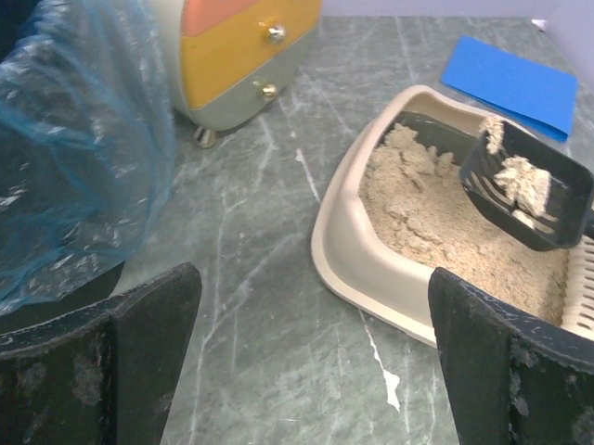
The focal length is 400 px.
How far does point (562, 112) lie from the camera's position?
0.630 metres

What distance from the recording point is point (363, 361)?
40.1 centimetres

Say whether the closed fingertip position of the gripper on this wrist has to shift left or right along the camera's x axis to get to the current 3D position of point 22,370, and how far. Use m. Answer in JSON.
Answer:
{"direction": "left", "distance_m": 0.050}

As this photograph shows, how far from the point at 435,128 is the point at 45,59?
436mm

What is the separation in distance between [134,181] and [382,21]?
630 millimetres

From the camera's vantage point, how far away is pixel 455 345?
0.114 m

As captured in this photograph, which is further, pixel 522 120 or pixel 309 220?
pixel 522 120

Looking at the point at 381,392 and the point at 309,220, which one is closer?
the point at 381,392

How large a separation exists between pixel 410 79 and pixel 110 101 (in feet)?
1.774

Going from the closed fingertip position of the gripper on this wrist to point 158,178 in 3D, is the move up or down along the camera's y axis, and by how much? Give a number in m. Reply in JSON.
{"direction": "up", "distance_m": 0.045}

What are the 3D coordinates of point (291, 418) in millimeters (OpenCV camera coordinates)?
(-4, 180, 366)

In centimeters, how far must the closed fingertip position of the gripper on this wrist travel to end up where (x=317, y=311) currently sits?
28.1

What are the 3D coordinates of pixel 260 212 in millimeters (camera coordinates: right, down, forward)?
(-41, -11, 469)

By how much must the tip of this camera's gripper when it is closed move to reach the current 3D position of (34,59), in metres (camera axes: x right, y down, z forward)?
(-0.114, -0.085, 0.024)

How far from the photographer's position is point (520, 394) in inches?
2.94

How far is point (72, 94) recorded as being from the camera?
0.608 feet

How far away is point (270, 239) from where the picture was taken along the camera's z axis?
454 mm

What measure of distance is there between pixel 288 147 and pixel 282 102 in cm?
8.1

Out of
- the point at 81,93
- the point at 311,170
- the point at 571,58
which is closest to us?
the point at 81,93

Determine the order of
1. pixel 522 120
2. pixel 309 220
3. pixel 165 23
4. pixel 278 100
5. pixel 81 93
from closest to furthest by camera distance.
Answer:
1. pixel 81 93
2. pixel 165 23
3. pixel 309 220
4. pixel 278 100
5. pixel 522 120

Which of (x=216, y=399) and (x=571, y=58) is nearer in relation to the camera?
(x=216, y=399)

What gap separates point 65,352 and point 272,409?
1.070 feet

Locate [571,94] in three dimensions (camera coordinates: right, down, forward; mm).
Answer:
(478, -224, 656)

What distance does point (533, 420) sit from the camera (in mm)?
70

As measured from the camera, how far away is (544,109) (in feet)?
2.069

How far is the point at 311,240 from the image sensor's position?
1.387 feet

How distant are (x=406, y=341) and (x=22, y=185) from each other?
1.186 feet
